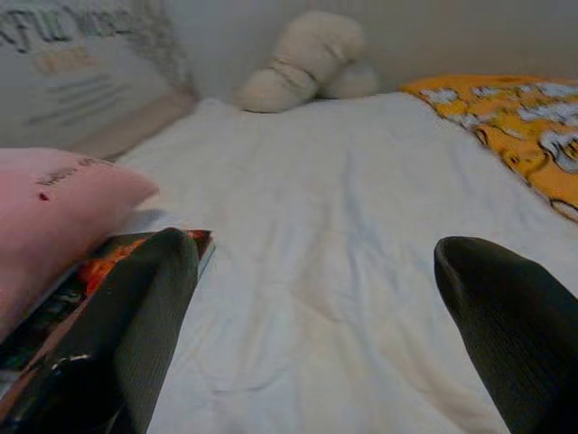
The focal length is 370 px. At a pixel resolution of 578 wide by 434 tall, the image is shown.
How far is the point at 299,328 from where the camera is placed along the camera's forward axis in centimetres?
32.1

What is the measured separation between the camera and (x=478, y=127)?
752mm

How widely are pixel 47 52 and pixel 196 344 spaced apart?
72.4cm

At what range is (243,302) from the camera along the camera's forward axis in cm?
35.5

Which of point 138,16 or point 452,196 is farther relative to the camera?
point 138,16

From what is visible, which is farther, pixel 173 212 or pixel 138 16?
pixel 138 16

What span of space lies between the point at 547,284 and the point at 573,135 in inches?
30.37

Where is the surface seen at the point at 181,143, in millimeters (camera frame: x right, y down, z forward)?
(-250, -170, 875)

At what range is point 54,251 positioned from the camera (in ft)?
1.201

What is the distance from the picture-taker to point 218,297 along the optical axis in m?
0.364

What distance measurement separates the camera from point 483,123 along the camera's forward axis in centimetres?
77.2

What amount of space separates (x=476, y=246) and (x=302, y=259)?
1.063ft

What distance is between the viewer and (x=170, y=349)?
8.3 centimetres

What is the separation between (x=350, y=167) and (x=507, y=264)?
22.98 inches

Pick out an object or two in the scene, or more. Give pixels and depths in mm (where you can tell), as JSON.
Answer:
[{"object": "book", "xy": [100, 272]}, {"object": "white sheet", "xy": [360, 226], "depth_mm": 463}]

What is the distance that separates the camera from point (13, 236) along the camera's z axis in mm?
326

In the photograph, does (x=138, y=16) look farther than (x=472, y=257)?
Yes

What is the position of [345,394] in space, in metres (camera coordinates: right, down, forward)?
(0.043, 0.131, 0.268)
